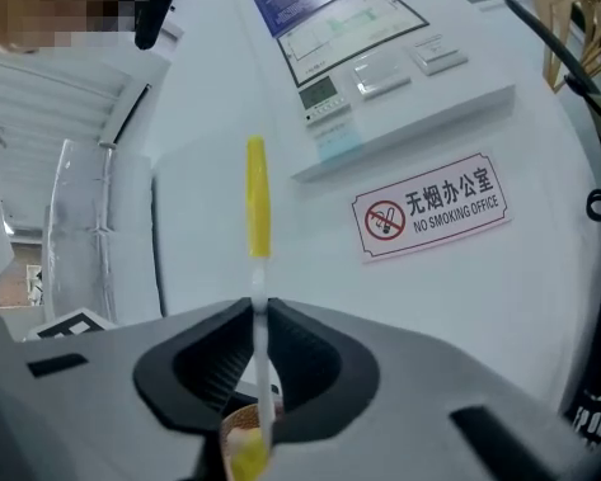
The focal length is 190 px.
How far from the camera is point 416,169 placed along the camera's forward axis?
29.6 centimetres

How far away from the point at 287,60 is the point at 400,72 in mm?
258

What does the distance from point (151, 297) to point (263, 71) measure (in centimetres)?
79.9

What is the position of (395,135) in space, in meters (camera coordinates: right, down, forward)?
(0.161, -0.162, 0.275)

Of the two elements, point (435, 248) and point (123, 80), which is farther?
point (123, 80)

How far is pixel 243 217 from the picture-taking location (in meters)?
0.445

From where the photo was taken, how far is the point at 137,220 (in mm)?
544

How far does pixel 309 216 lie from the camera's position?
381mm

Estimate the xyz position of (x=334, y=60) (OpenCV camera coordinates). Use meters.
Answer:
(0.086, -0.347, 0.283)

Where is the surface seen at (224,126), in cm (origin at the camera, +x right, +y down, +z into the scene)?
(-21.7, -33.5, 46.8)

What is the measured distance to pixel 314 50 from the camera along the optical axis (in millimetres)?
297

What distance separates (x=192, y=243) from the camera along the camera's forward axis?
527mm

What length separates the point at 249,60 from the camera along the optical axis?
422 mm

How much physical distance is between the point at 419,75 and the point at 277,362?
0.411 meters

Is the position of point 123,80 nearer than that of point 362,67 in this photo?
No

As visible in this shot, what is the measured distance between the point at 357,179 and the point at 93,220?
30.39 inches

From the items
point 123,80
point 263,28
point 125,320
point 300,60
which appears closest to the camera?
point 300,60

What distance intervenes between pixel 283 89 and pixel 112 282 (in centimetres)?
75.2

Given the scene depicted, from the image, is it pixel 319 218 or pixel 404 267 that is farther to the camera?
pixel 319 218

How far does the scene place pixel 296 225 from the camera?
15.46 inches

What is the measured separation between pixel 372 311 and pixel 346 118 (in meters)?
0.334

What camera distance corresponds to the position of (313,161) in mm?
322

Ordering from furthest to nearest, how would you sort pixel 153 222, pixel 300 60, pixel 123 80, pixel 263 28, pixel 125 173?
1. pixel 123 80
2. pixel 153 222
3. pixel 125 173
4. pixel 263 28
5. pixel 300 60
